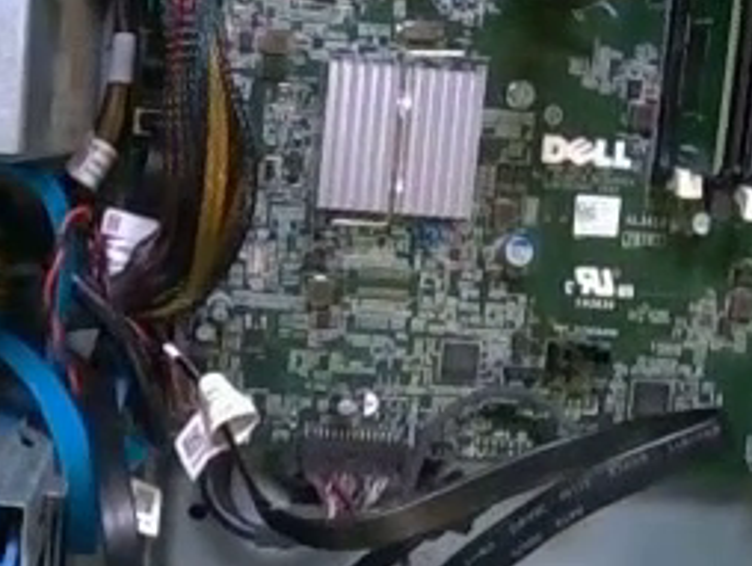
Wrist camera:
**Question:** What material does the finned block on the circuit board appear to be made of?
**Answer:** It appears to be made of metal, most likely aluminium.

**Question:** Teleop here, how wide is the small finned silver heat sink at (407, 131) so I can set the jaws?
**Answer:** 1.7 inches

**Question:** For this image, determine the depth of the small finned silver heat sink at (407, 131).
**Answer:** 12.7 inches

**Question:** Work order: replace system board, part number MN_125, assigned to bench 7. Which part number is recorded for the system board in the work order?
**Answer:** The recorded part number is MN_125.

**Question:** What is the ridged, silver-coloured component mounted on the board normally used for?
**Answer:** It is normally used to draw heat away from a chip and disperse it into the air.

**Question:** How far is the green motherboard at (504, 241) from me, looking through this camera?
**Answer:** 13.0 inches

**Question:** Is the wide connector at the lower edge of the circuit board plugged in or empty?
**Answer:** The connector is plugged in, with a bundle of wires leading from it.

